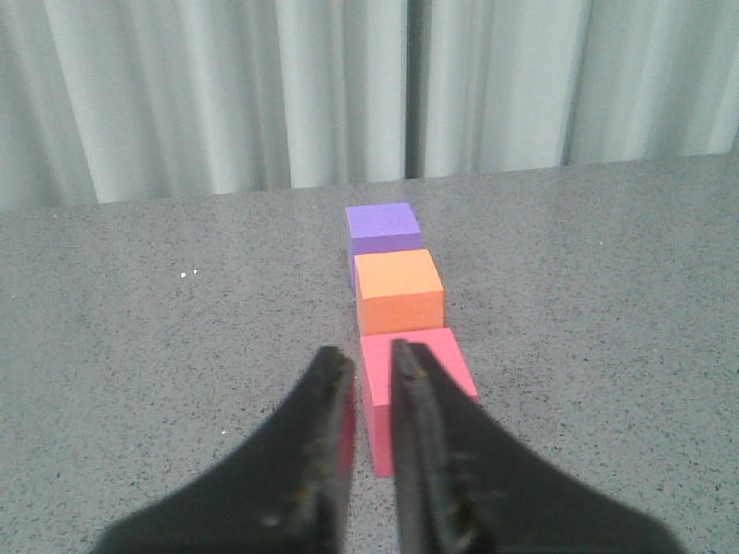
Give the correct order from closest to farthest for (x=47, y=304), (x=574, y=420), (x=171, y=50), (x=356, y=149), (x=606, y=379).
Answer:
(x=574, y=420), (x=606, y=379), (x=47, y=304), (x=171, y=50), (x=356, y=149)

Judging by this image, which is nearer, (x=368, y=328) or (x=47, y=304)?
(x=368, y=328)

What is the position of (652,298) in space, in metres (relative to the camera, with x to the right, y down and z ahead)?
(0.245, 0.041, 0.495)

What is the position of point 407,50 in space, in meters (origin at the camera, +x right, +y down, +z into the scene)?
(0.043, -0.236, 0.666)

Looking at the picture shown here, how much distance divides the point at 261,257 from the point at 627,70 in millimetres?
513

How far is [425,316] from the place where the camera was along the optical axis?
416mm

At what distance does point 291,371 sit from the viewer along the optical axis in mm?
427

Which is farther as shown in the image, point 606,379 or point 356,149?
point 356,149

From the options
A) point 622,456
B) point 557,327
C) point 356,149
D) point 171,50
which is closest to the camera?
point 622,456

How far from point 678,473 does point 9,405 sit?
0.445 metres

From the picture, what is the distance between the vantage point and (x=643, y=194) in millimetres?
669

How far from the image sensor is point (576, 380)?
414mm

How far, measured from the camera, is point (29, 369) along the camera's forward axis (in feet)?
1.427

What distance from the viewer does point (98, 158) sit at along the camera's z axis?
2.170 feet

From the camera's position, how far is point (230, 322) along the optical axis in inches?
18.85

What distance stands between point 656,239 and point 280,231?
0.390 m

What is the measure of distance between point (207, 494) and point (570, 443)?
1.140 feet

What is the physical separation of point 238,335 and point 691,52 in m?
0.660

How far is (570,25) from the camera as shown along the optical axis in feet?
2.165

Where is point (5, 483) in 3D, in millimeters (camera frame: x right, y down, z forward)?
(-223, 142, 347)

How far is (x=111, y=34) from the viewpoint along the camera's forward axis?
0.616 meters

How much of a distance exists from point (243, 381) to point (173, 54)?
0.406 m

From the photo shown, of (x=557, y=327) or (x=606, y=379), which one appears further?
(x=557, y=327)
